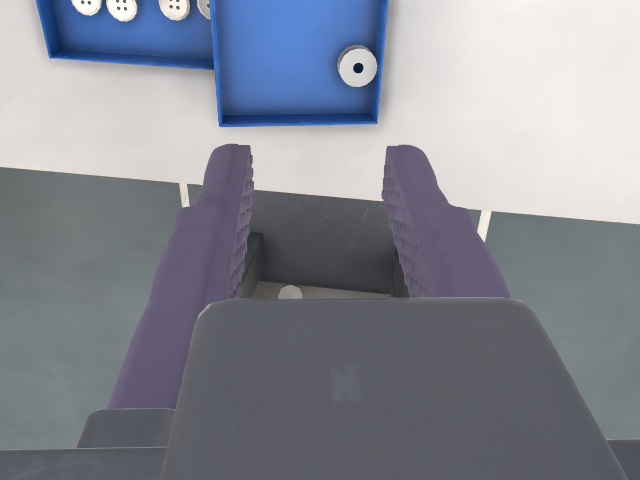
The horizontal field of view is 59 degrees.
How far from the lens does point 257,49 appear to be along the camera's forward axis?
30.5 centimetres

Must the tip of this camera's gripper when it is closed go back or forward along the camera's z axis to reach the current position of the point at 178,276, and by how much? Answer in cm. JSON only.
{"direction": "back", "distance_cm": 6.1}

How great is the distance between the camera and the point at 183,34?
323 mm

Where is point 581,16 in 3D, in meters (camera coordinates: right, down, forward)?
(0.136, -0.116, 0.292)

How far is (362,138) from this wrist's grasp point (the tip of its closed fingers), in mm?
184

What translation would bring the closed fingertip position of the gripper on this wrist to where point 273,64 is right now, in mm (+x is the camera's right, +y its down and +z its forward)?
(-25, -76, 143)

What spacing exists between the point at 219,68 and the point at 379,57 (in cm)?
8.7

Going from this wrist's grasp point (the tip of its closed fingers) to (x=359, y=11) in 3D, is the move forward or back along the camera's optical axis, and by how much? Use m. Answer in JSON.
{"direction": "forward", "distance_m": 0.133}

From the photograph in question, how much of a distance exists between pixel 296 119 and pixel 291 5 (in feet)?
0.20

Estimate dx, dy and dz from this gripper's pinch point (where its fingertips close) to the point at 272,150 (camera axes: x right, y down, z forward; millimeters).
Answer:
(-30, -36, 190)

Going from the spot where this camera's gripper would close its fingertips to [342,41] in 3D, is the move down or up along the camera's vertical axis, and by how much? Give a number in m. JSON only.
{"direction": "up", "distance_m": 0.088}

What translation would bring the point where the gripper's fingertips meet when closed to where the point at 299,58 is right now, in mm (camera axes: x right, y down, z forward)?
(-11, -79, 143)

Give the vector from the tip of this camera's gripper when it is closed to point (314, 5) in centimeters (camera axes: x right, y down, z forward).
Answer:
(-0.2, -10.3, 12.9)

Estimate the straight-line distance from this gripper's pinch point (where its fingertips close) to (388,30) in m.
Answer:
0.17

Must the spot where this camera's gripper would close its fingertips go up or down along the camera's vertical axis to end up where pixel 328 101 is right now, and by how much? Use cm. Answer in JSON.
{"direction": "up", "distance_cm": 5.9}

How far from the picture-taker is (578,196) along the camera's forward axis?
34.6 cm

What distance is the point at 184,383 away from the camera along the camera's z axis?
4.3 centimetres

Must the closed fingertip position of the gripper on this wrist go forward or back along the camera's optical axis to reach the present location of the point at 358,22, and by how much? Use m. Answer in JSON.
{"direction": "forward", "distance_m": 0.136}

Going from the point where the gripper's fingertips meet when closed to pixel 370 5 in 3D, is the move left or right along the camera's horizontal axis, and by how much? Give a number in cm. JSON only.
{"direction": "right", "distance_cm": 2.7}

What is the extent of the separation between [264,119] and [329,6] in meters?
0.07
